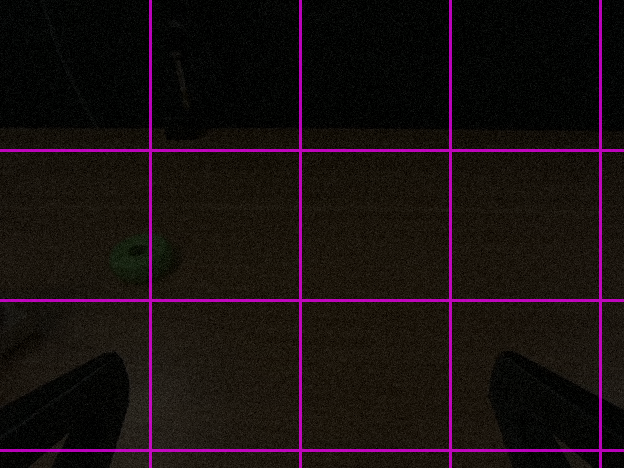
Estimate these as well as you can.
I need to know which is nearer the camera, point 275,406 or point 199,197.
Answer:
Point 275,406
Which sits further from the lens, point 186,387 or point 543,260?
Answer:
Point 543,260
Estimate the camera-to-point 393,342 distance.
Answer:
27.4 centimetres
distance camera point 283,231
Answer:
38.5 centimetres
